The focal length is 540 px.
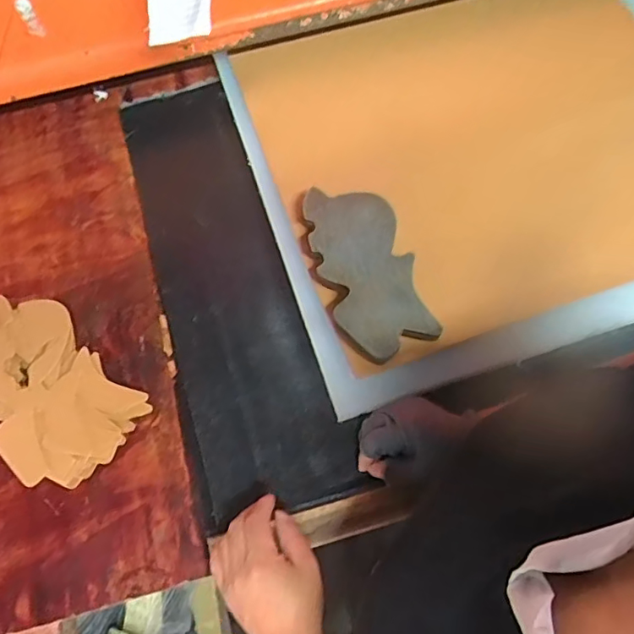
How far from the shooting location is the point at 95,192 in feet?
2.316

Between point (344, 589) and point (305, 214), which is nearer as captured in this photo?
point (305, 214)

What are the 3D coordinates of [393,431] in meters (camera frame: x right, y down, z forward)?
(0.071, 0.107, 0.504)

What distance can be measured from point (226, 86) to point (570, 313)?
52.1 cm

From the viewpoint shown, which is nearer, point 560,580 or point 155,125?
point 560,580

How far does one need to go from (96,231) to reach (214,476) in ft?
1.132

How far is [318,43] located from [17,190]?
1.474ft

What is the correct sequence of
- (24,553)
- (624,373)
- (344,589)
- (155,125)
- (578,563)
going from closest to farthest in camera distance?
(578,563) < (624,373) < (24,553) < (155,125) < (344,589)

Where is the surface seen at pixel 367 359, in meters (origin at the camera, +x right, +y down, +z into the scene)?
(0.051, 0.043, 0.548)

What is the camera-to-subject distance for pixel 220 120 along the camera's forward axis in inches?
28.55

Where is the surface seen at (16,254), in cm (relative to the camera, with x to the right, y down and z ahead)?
(-37.5, -7.9, 67.6)

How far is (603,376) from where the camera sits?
1.630 feet

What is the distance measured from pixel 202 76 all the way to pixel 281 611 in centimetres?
68.5

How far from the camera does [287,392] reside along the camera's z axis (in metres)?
0.582

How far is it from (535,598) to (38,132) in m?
0.807

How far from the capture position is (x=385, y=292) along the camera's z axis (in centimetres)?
56.9

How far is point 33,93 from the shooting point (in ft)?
2.263

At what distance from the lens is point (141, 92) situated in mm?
780

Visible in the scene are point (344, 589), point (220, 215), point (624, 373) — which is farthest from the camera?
point (344, 589)

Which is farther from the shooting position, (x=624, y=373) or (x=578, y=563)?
(x=624, y=373)

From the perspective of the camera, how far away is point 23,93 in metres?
0.685

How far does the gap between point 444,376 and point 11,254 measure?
54.5 cm

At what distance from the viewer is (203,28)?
1.779ft
